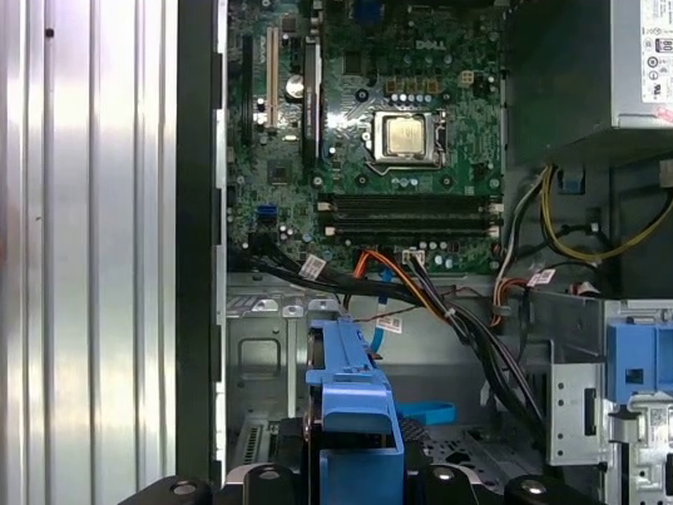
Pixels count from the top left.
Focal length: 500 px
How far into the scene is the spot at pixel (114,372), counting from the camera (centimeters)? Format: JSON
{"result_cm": 43.4}

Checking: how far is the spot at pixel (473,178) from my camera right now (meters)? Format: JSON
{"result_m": 0.448}

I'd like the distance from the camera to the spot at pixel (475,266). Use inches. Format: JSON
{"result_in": 17.6}

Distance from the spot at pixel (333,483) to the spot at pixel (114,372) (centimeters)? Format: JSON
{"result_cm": 37.8}

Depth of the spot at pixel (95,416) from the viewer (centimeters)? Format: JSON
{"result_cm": 43.2}

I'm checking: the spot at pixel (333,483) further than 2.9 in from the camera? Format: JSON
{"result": true}

